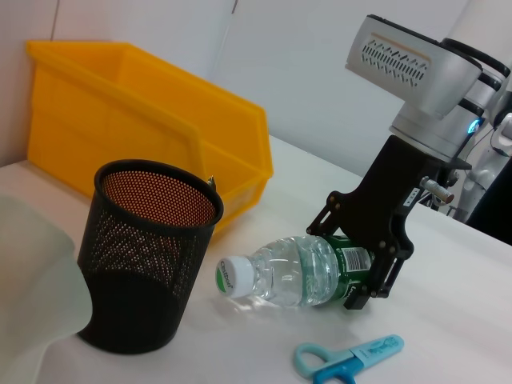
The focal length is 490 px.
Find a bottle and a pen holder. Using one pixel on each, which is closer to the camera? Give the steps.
Bottle: pixel (288, 272), depth ~ 40.0 cm
Pen holder: pixel (148, 256), depth ~ 28.9 cm
Depths: 28.9 < 40.0
Closer: pen holder
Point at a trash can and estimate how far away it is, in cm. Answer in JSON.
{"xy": [143, 119], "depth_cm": 40.6}
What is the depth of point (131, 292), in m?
0.30
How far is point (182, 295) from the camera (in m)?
0.32
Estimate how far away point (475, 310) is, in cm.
54.0
